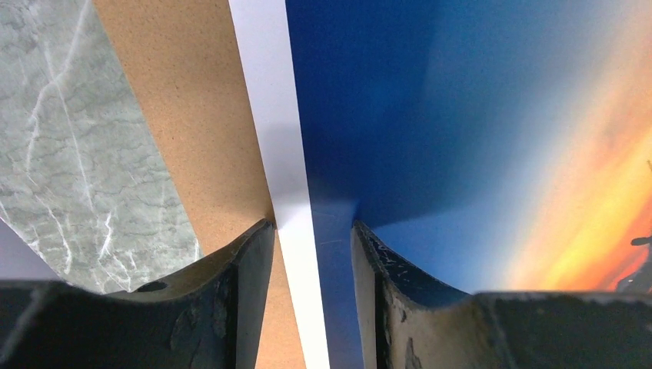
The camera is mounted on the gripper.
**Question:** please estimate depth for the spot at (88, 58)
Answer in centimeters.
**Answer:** 11.3 cm

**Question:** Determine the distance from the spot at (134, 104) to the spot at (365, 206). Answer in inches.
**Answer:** 3.9 in

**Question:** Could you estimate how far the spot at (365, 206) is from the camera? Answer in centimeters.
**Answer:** 14.3 cm

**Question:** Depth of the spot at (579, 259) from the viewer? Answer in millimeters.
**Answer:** 154 mm

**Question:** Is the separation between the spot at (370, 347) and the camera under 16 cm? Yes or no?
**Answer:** yes

